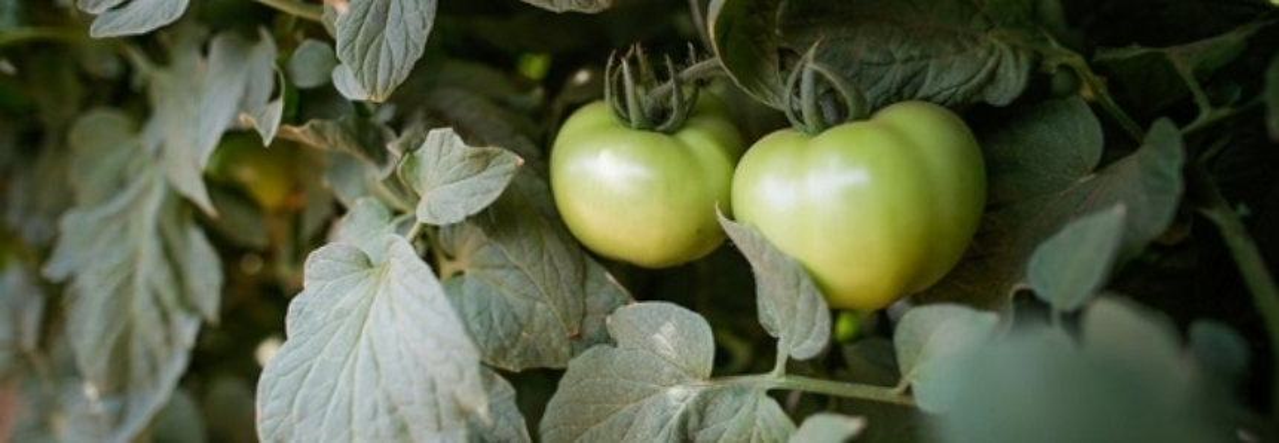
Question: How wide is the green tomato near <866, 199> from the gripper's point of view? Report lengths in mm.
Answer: 72 mm.

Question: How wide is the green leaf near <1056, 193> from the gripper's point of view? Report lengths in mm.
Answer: 56 mm.

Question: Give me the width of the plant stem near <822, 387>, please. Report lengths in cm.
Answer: 0.4 cm.

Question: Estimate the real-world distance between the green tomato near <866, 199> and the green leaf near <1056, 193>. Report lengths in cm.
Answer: 6.8 cm.

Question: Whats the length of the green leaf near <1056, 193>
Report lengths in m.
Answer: 0.092 m.

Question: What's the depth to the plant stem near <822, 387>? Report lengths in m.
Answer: 0.565 m.

